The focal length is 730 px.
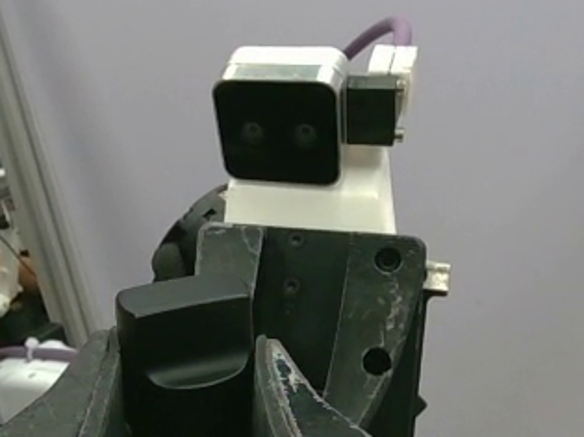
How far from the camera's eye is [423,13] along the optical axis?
1.995 ft

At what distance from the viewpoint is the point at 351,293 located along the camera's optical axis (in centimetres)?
22.2

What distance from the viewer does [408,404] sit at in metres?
0.224

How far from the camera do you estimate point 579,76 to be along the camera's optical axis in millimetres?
599

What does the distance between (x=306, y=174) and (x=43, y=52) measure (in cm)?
50.4

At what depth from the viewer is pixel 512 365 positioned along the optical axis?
0.667 meters

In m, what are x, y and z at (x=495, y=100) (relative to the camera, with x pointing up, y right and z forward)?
(0.093, 0.161, 0.615)

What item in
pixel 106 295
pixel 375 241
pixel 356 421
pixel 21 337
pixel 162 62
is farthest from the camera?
pixel 21 337

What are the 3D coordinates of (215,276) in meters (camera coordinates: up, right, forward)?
(-0.011, -0.014, 0.137)

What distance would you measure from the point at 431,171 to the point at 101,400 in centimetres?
56.1

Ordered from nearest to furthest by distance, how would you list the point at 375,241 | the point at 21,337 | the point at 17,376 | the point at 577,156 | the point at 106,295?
the point at 375,241 < the point at 17,376 < the point at 577,156 < the point at 106,295 < the point at 21,337

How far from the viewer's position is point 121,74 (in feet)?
2.187

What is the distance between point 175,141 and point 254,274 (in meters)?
0.464

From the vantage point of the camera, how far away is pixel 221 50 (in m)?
0.644

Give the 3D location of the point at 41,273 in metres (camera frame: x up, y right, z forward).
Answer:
(-0.054, -0.248, 0.700)

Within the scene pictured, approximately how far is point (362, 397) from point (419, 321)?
0.120 feet

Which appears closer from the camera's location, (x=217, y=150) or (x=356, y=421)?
(x=356, y=421)

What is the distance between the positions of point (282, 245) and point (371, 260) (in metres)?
0.032

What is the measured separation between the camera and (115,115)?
678 millimetres

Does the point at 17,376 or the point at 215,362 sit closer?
the point at 215,362

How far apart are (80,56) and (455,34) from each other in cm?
33.0

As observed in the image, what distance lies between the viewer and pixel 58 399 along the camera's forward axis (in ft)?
0.333

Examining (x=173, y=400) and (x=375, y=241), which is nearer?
(x=173, y=400)
